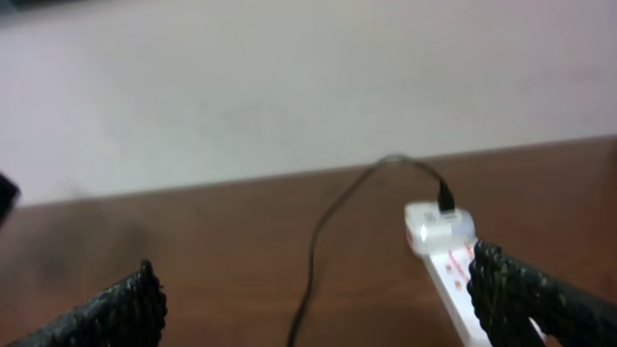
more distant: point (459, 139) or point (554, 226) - Point (459, 139)
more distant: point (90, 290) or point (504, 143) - Point (504, 143)
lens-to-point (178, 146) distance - 63 centimeters
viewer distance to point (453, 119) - 59 centimeters
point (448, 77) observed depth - 55 centimeters
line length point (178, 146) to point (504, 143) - 64 centimeters
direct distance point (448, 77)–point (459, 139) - 12 centimeters
